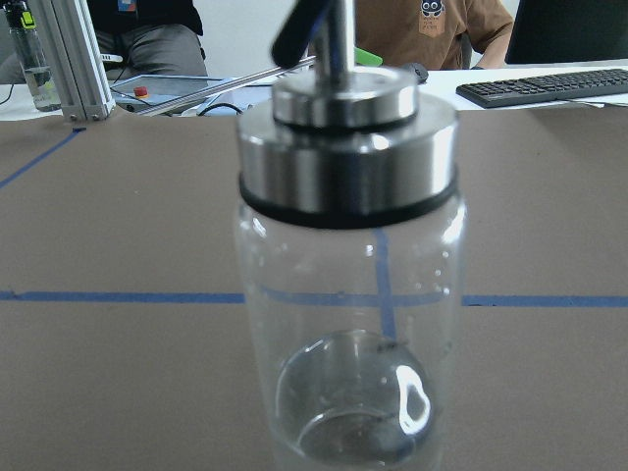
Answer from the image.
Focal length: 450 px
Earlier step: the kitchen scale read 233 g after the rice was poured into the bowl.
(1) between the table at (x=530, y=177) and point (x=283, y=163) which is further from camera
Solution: The table at (x=530, y=177), it's more distant.
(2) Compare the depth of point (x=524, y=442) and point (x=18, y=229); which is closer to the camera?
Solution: Point (x=524, y=442) sits closer.
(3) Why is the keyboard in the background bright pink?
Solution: It isn't pink; it's black.
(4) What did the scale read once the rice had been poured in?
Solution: 233 g
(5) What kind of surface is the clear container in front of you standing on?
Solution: It is standing on a flat, brownish-grey tabletop.
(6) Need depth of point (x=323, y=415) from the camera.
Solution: 17 centimeters, roughly.
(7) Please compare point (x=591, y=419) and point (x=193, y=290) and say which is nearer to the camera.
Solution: Point (x=591, y=419) is closer to the camera.
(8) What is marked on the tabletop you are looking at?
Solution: Straight blue lines that look like tape run across it.
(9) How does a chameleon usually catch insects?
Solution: It shoots out its long, sticky tongue to grab them.
